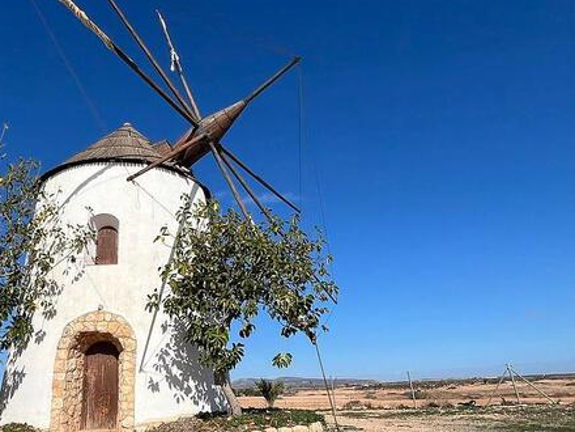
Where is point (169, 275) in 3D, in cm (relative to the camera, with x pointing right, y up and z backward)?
(-321, -161, -1230)

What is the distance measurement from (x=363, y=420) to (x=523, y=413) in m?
6.57

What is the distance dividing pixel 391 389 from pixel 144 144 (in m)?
65.7

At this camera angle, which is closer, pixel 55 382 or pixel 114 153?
pixel 55 382

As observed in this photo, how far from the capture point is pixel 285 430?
11130mm

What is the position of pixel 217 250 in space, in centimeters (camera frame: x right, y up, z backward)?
(-187, -92, -1211)

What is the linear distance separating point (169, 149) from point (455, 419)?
1364cm

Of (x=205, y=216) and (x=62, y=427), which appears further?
(x=205, y=216)

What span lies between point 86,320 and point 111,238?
256cm

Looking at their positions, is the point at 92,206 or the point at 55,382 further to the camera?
the point at 92,206

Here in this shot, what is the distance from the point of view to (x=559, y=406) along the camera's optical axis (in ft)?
71.5

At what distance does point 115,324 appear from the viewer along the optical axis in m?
11.9

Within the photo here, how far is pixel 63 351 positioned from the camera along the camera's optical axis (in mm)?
11467

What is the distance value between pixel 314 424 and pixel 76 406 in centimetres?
627

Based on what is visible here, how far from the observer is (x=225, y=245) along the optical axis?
12.2m

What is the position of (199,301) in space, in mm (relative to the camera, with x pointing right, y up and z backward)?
(-2288, -2190, -11729)

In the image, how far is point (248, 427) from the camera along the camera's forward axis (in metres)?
10.9

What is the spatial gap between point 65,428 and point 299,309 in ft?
22.1

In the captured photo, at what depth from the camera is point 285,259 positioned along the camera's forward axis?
495 inches

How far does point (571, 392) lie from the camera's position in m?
44.8

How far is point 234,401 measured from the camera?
40.1 ft
